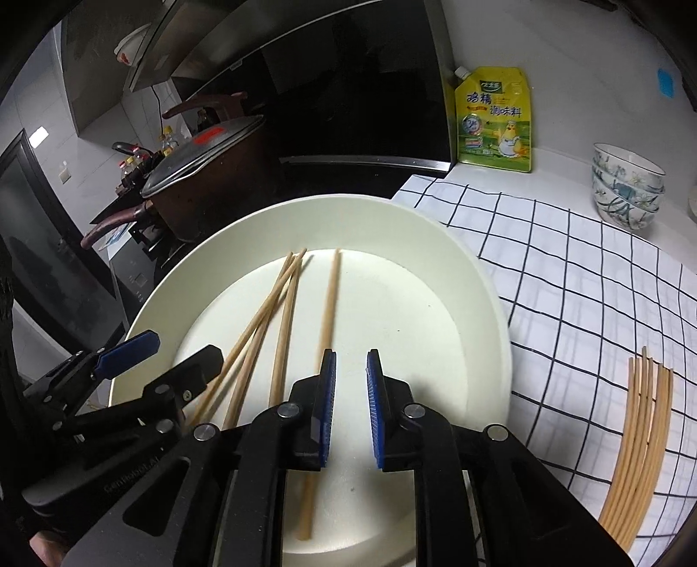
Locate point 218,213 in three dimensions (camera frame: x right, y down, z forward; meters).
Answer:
(-0.150, -0.095, 0.268)

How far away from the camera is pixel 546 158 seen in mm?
300

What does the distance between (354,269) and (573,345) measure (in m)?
0.206

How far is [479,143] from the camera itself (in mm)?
339

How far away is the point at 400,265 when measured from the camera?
224mm

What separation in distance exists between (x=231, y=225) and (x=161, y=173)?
0.396ft

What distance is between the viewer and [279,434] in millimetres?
65

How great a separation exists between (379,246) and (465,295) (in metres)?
0.098

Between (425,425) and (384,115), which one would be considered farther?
(384,115)

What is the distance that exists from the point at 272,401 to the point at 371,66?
1.491 feet

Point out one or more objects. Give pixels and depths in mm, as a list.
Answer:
- blurred chopstick (331, 301): 221 mm
- checked cloth (566, 270): 203 mm

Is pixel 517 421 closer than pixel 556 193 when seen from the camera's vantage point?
Yes

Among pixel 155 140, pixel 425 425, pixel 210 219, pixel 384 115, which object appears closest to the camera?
pixel 425 425

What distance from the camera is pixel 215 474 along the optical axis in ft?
0.173

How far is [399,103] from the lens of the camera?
13.13 inches

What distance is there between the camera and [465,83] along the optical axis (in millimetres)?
290

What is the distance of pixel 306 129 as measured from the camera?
47.4 cm

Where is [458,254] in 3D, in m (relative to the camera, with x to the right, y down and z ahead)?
(0.066, -0.026, 0.152)
